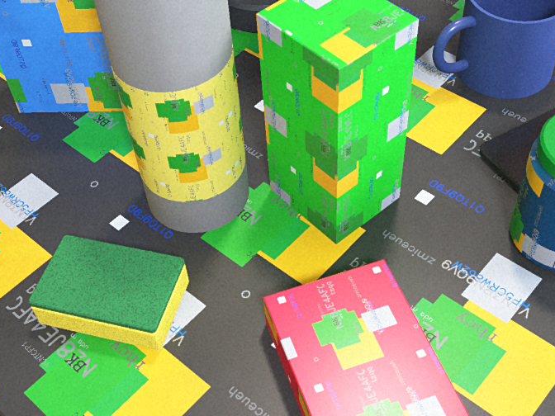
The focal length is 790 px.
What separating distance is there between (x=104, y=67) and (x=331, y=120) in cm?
26.7

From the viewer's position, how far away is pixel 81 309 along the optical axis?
572 millimetres

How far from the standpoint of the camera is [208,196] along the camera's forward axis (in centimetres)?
62.1

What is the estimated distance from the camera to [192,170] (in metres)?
0.59

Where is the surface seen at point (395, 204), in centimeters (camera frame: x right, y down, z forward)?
(9.8, -0.3, 66.1)

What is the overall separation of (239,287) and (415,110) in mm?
249

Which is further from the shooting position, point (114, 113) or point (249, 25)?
point (249, 25)

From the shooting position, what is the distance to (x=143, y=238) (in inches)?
25.59

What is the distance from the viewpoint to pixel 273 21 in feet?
1.74

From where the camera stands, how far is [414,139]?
70.7 centimetres

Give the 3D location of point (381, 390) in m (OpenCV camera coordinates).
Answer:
(0.068, 0.118, 0.514)

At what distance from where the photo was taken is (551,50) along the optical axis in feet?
2.31

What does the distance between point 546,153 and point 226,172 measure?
0.23 m

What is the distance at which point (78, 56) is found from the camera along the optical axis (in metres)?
0.70

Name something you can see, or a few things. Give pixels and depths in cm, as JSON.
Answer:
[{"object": "sponge", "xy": [111, 291], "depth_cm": 58.0}, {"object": "box", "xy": [336, 106], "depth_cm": 52.1}, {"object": "mug", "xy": [505, 45], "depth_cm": 69.1}]

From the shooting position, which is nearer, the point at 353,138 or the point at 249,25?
the point at 353,138

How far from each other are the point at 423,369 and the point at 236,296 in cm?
15.9

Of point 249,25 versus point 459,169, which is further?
point 249,25
